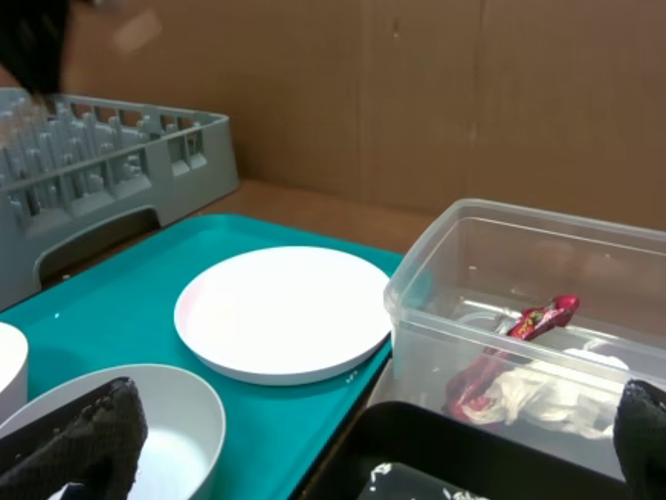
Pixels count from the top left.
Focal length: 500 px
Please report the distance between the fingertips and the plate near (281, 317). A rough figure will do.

Approximately 339 mm.

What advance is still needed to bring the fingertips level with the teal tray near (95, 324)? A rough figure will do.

268 mm.

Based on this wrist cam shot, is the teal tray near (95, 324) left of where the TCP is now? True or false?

True

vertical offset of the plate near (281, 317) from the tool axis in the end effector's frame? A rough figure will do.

Down by 175 mm.

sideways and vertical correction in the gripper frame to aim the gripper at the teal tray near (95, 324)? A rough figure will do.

Left by 239 mm, then down by 177 mm.

